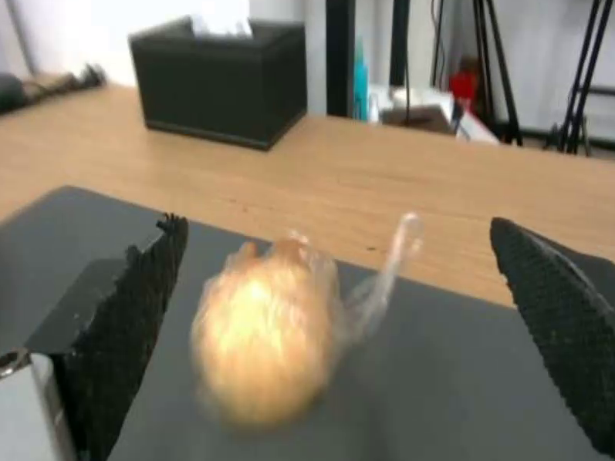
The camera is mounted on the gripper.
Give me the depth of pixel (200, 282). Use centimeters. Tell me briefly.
From the lens, pixel (200, 282) is about 29.9 cm away.
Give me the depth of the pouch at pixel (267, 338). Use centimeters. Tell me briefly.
From the lens, the pouch at pixel (267, 338) is about 18.9 cm away.
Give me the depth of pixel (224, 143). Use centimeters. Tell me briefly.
From the lens, pixel (224, 143) is about 48.3 cm away.
